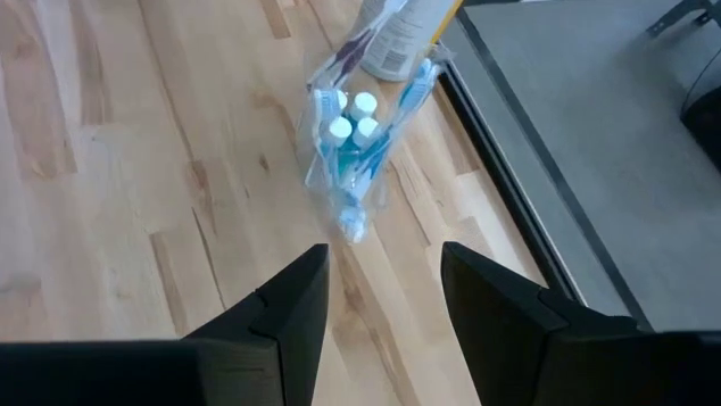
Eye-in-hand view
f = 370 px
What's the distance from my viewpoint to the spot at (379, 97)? 48.7 centimetres
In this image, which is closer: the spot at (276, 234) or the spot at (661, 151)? the spot at (276, 234)
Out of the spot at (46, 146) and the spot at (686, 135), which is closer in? the spot at (46, 146)
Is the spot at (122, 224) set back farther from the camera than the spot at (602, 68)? no
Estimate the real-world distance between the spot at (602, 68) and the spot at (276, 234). 241.8 centimetres
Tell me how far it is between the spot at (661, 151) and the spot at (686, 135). 27.9 centimetres
